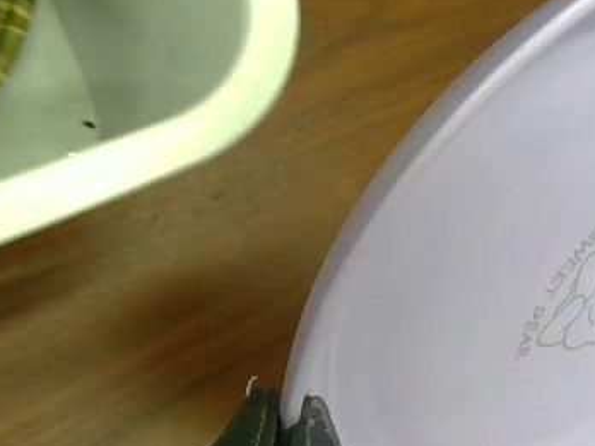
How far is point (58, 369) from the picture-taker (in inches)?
11.49

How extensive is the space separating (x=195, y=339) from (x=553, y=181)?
0.701 feet

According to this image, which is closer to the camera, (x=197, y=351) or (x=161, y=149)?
(x=161, y=149)

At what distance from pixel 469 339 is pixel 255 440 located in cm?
6.8

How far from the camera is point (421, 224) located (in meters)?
0.131

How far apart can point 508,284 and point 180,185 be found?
0.203 meters

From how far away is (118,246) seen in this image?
1.015ft

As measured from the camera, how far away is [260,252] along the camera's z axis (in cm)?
33.6

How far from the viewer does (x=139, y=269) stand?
31.2 centimetres

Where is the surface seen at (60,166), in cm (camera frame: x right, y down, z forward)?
(-4.9, -1.1, 14.2)

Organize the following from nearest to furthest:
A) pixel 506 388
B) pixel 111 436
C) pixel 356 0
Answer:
pixel 506 388 → pixel 111 436 → pixel 356 0

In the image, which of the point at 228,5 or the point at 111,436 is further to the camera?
the point at 111,436

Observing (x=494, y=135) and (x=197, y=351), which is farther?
(x=197, y=351)

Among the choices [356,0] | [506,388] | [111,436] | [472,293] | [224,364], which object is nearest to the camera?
[472,293]

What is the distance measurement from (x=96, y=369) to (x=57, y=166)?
17.9cm

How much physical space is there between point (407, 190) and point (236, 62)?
7.2 centimetres

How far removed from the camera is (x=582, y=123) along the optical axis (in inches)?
5.38

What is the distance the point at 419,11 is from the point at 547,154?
0.911ft

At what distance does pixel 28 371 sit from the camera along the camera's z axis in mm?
287

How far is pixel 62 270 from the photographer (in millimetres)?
298

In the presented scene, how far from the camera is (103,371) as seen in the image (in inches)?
11.77

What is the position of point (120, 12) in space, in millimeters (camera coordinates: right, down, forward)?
(-59, -70, 234)

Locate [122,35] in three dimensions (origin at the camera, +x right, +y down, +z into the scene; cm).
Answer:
(-6.0, -6.4, 23.9)
